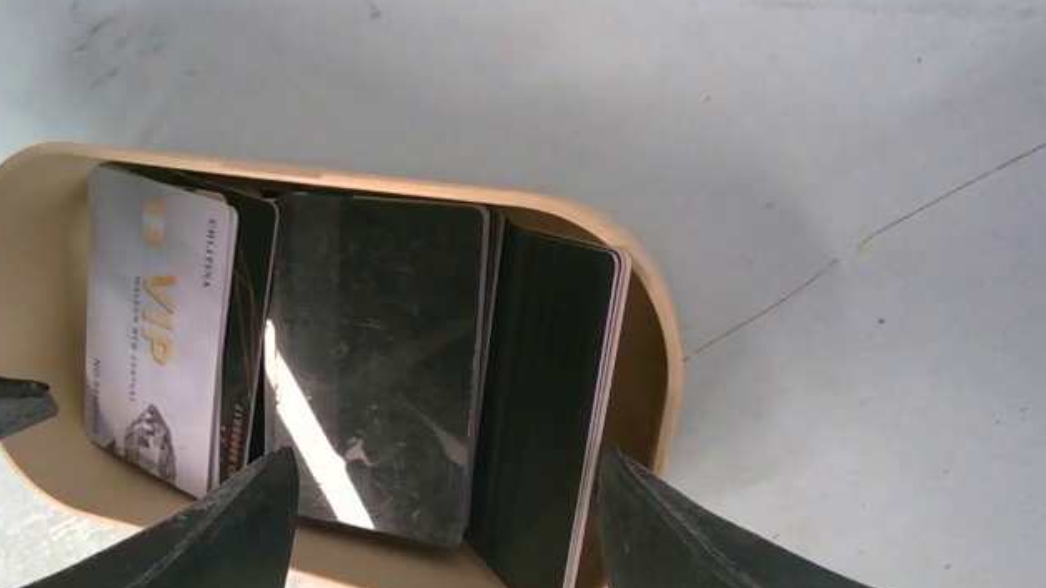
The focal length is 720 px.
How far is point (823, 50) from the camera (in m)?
0.159
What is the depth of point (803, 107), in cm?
16.3
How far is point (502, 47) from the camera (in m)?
0.180
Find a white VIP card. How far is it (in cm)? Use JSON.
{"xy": [159, 225], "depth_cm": 19.2}
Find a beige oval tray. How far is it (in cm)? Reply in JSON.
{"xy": [27, 225], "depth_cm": 20.2}
